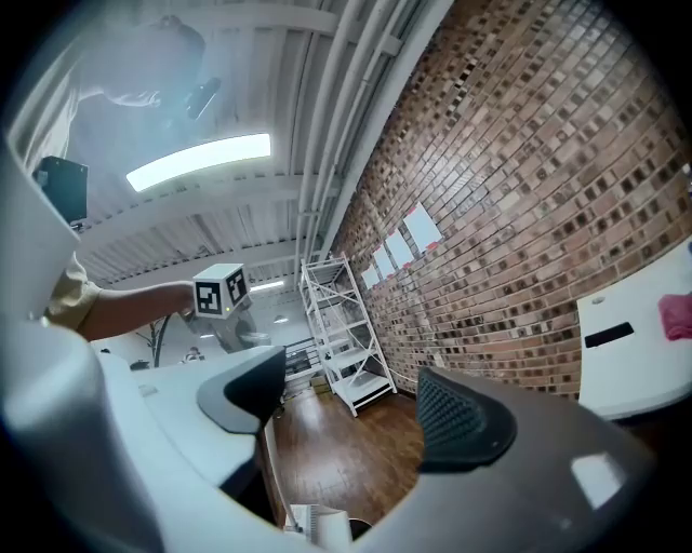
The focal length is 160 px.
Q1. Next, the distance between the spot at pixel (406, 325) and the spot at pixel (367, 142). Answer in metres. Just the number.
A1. 1.75

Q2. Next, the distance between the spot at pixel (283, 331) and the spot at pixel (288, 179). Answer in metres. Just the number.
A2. 4.20

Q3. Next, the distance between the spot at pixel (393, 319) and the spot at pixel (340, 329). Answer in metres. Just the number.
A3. 0.67

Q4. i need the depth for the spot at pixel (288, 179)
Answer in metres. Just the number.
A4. 1.80

